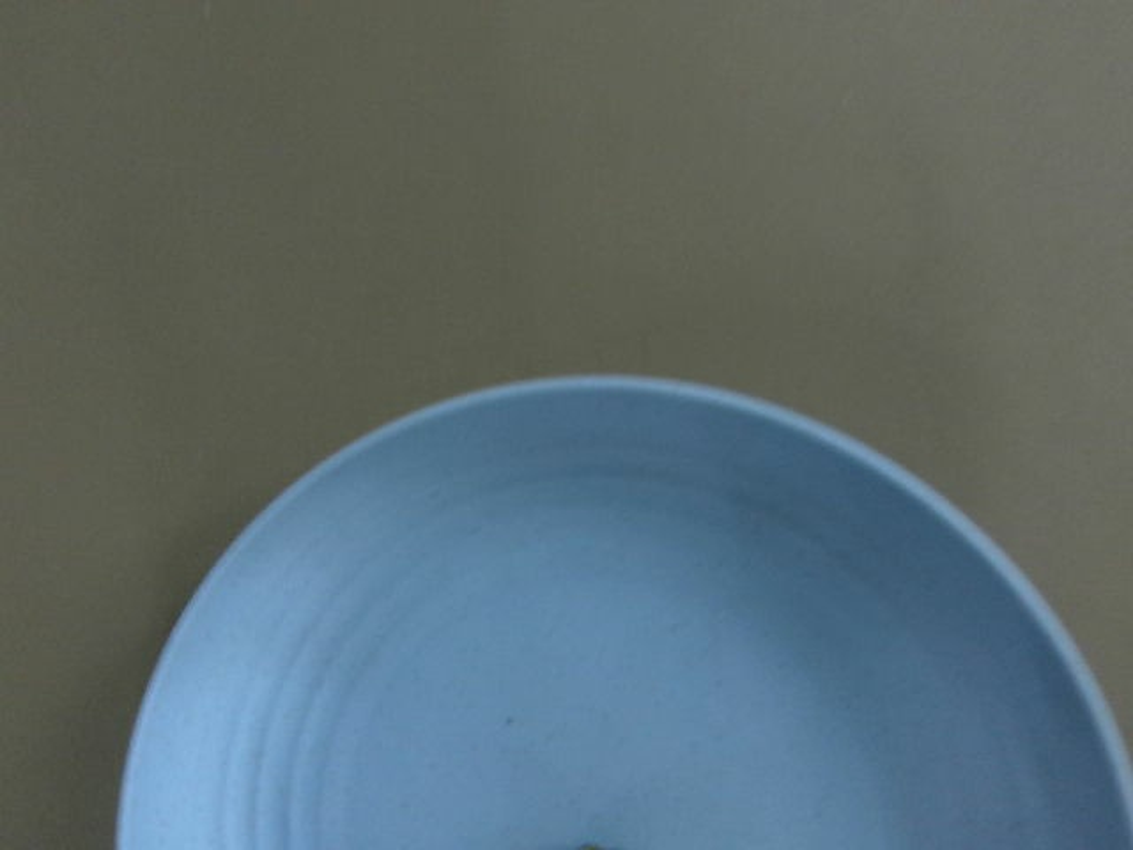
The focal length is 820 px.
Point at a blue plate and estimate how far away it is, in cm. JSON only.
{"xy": [608, 611], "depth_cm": 19.8}
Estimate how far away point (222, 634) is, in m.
0.190
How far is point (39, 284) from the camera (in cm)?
22.9
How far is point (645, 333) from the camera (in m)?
0.203
